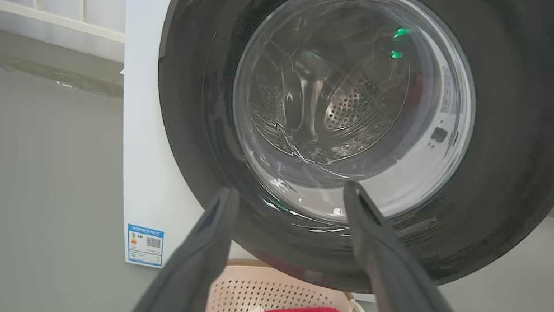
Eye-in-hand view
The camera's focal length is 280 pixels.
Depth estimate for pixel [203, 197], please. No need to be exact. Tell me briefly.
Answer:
The range from the camera to pixel [203, 197] is 39 centimeters.
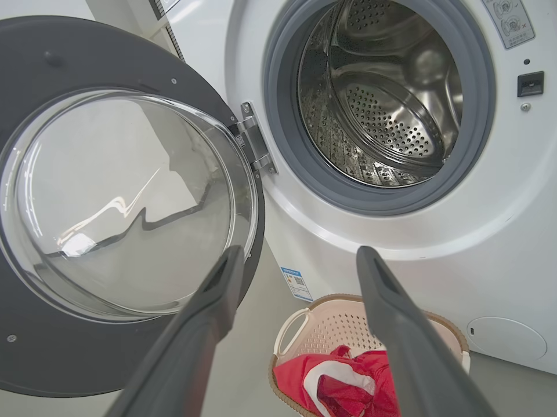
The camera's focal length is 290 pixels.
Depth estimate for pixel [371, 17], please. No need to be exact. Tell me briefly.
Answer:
The range from the camera to pixel [371, 17] is 51 centimeters.
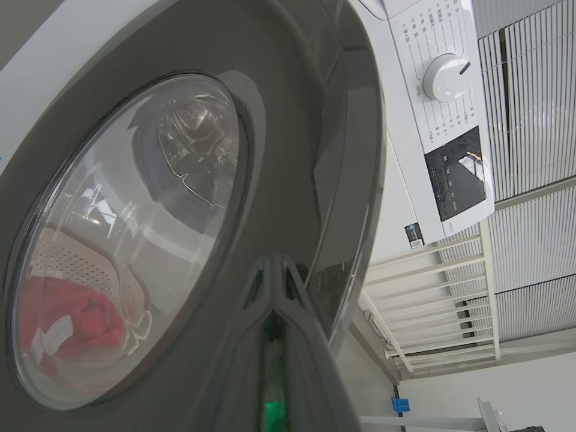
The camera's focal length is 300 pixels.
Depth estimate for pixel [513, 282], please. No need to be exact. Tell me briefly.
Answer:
The range from the camera to pixel [513, 282] is 160 centimeters.
